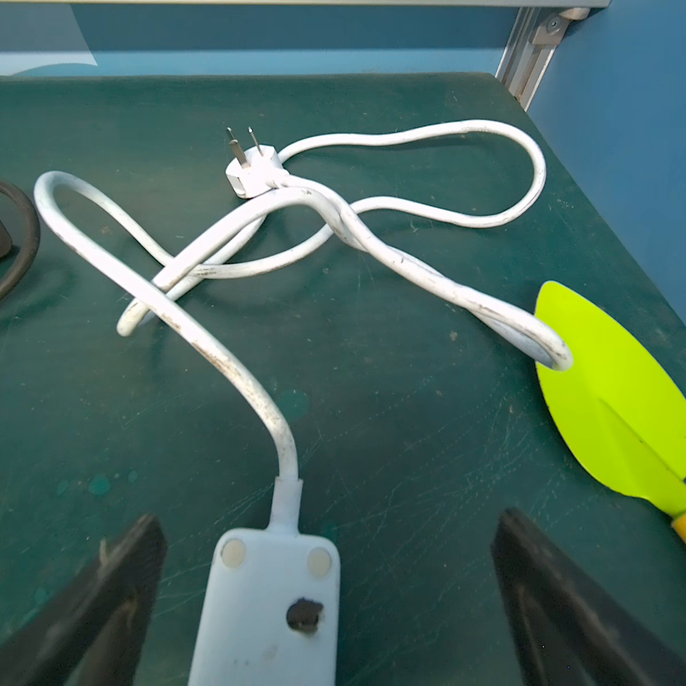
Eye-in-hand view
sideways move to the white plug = Left by 4.6cm.
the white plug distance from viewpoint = 25.3cm.
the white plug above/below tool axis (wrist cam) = Up by 5.8cm.
